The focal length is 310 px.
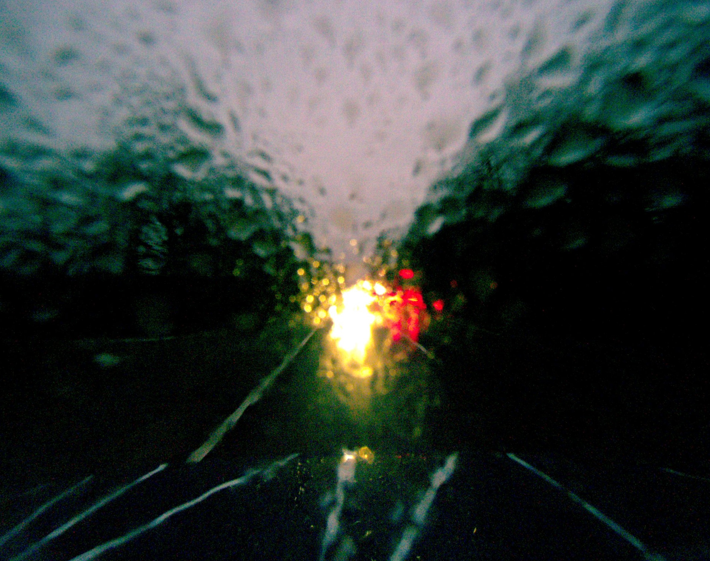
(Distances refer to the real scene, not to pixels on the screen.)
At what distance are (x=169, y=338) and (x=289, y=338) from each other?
7.88 meters

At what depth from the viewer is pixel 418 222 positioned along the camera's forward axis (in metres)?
56.4

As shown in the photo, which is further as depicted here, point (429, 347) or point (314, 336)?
point (314, 336)

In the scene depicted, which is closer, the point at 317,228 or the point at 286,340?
the point at 286,340

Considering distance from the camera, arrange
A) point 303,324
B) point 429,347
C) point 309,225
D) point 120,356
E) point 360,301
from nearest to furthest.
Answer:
point 429,347, point 120,356, point 303,324, point 360,301, point 309,225

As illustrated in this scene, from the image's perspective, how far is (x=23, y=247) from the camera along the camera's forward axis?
25.3 meters

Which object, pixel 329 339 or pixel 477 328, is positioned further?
pixel 477 328

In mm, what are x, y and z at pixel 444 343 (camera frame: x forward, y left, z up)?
(9394, -2714, -1927)

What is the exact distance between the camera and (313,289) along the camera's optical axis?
250 ft

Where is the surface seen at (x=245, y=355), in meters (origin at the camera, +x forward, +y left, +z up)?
(8.99, 3.19, -2.21)

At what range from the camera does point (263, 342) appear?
1131cm

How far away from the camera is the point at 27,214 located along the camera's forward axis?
93.0ft

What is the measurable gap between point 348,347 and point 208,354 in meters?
4.44

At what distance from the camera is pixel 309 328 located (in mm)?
14455

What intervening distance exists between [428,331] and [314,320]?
360 inches

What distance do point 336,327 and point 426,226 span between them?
44375mm

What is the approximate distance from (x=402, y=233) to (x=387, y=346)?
73715 millimetres

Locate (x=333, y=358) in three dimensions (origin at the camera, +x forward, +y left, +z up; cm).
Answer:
(797, 57, -200)

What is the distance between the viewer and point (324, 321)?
18.1 m

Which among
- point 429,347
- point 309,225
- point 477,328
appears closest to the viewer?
point 429,347

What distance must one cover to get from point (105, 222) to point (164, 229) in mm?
3356

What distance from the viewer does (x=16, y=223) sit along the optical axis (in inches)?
1114

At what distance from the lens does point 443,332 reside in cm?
1204
